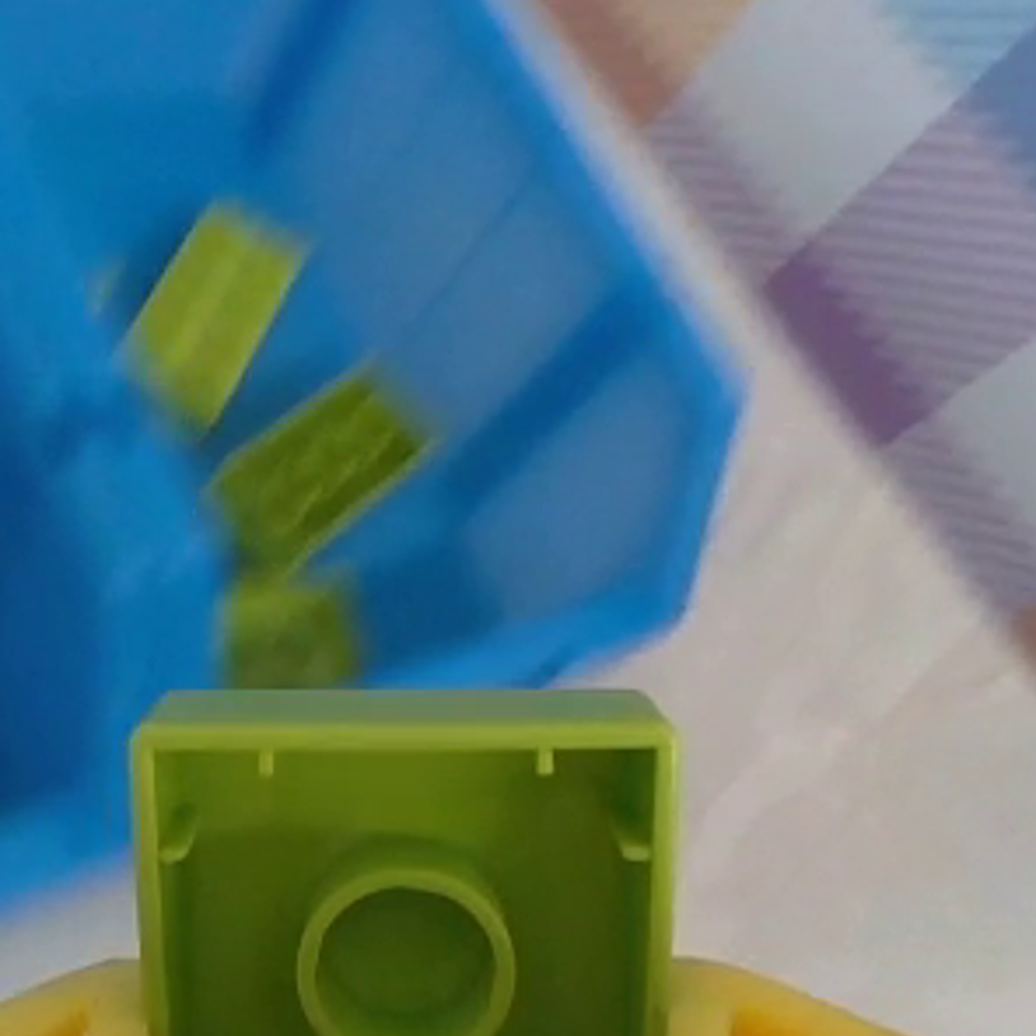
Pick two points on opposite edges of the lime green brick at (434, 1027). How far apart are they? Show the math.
True span ≈ 2.9 cm
Opposite edges: (152, 1027), (663, 1027)
Span in the image = 663 - 152 = 511 px
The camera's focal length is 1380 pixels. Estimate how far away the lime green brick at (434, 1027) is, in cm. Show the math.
Distance = focal length · true span / span in the image = 1380 · 2.9 / 511 = 7.8 cm
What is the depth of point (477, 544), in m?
0.398
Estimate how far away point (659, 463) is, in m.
0.335
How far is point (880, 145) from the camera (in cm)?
54.0
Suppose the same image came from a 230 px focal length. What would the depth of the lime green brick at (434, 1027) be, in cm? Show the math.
Distance = focal length · true span / span in the image = 230 · 2.9 / 511 = 1.3 cm
